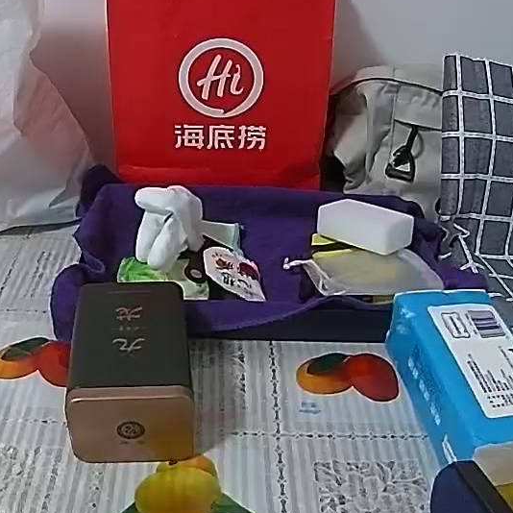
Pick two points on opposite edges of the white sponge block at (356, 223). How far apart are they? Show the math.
Real size ≈ 9.2 cm
Edge pixels: (318, 212), (411, 239)
Apparent size = sqrt((411 - 318)^2 + (239 - 212)^2) = 97 px
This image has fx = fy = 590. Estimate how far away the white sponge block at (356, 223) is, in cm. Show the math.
Distance from the camera = focal length * real size / apparent size = 590 * 9.2 / 97 = 56.0 cm
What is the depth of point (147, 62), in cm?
55.9
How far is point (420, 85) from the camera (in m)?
0.570
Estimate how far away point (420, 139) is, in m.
0.601
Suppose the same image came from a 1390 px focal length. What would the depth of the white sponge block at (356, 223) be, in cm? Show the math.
Distance from the camera = focal length * real size / apparent size = 1390 * 9.2 / 97 = 131.8 cm
